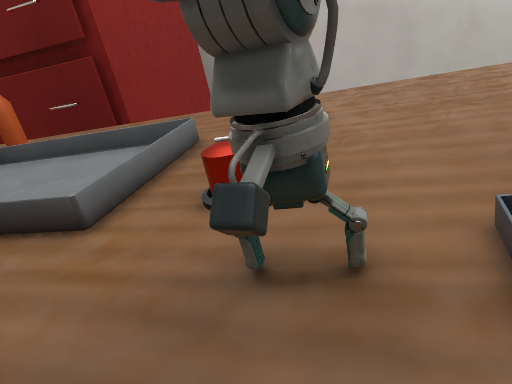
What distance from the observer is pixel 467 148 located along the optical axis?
468 mm

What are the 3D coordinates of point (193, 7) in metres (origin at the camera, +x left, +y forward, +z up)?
(0.035, 0.216, 0.104)

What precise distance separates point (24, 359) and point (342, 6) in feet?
11.23

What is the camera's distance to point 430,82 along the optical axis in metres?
0.83

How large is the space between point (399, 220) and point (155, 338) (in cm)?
23.1

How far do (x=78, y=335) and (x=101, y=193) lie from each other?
0.813 feet

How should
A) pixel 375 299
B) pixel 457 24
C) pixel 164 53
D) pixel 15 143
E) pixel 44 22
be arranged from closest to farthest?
pixel 375 299, pixel 15 143, pixel 44 22, pixel 164 53, pixel 457 24

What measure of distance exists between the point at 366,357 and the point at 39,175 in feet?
2.52

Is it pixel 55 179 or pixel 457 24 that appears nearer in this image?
pixel 55 179

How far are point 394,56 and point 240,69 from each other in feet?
11.05

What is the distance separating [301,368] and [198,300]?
0.11m

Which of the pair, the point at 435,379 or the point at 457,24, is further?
the point at 457,24

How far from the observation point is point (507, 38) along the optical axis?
9.649 ft

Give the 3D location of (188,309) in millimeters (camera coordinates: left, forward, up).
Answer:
(53, 300, -91)

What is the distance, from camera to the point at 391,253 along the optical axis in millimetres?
310

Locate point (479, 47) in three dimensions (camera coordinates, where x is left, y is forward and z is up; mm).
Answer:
(-1749, 3017, 1131)

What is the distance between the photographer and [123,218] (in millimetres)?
498

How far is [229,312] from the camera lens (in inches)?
11.29

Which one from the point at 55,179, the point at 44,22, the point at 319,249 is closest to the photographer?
the point at 319,249

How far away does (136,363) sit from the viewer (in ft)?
0.85

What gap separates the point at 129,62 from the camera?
2348 mm

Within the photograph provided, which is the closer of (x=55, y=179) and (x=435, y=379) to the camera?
(x=435, y=379)

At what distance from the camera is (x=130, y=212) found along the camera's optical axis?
51.2 centimetres
